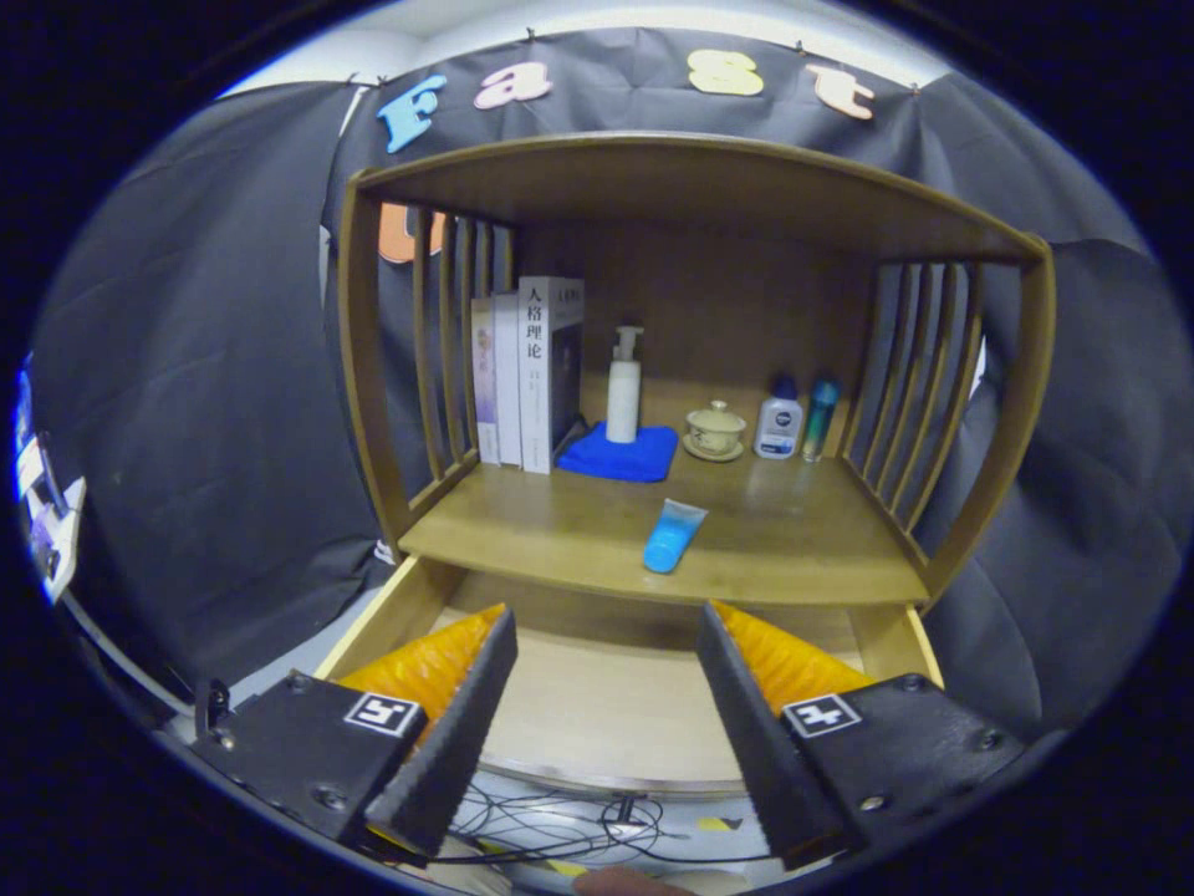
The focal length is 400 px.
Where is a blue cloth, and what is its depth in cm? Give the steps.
Position in the image: (634, 462)
Edge pixels: (567, 449), (674, 455)
Apparent size = √((674 - 567)² + (455 - 449)²) = 107 px
Physical size ≈ 13.6 cm
Depth = focal length × physical size / apparent size = 400 × 13.6 / 107 = 50.8 cm
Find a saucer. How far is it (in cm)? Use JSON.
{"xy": [689, 446], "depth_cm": 55.1}
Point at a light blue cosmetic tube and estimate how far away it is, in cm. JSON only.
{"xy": [679, 518], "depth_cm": 37.1}
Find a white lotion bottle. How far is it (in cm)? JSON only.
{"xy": [623, 368], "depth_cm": 52.7}
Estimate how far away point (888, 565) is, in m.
0.315
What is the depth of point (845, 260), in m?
0.430
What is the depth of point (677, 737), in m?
0.262
